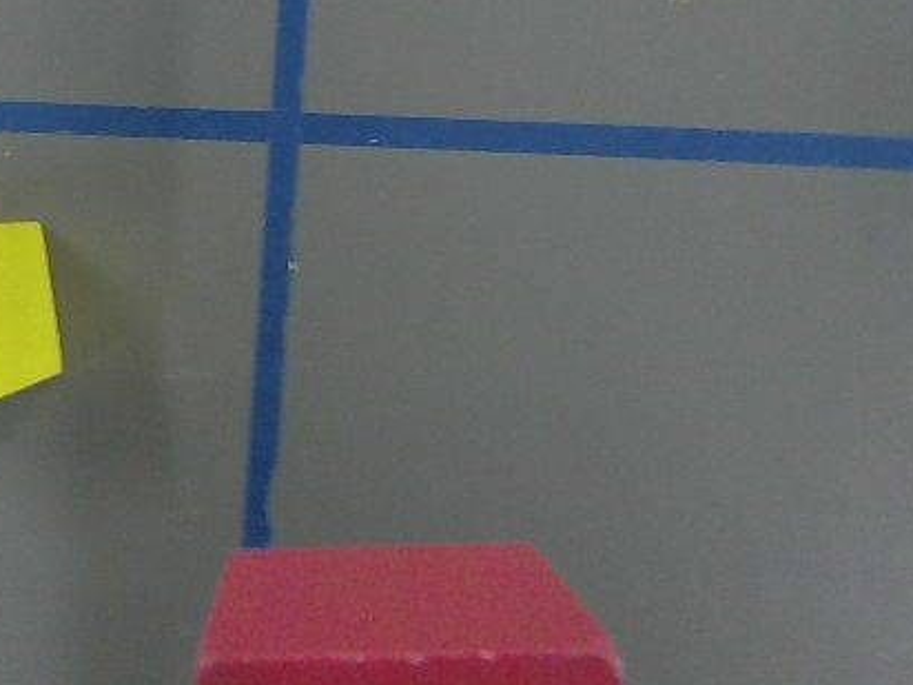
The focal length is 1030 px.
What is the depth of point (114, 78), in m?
0.34
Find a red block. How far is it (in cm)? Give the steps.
Position in the image: (362, 637)
Endpoints: (204, 636), (608, 636)
Size in the image = 608 - 204 = 404 px
Physical size ~ 5.0 cm
Depth = focal length * physical size / size in the image = 1030 * 5.0 / 404 = 12.7 cm
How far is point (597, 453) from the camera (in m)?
0.33
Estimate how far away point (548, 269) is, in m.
0.33
